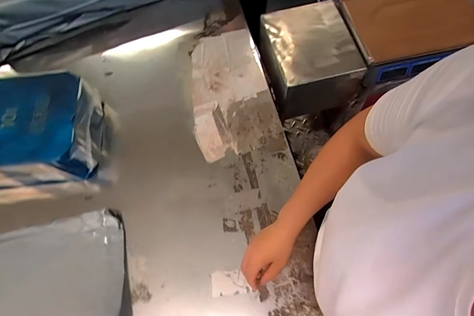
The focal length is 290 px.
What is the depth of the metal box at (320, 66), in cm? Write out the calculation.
Endpoints: (296, 6), (327, 109)
True size ~ 29.0 cm
Size in the image = sqrt((327 - 296)**2 + (109 - 6)**2) = 108 px
Distance from the camera = focal length * true size / size in the image = 290 * 29.0 / 108 = 77.9 cm
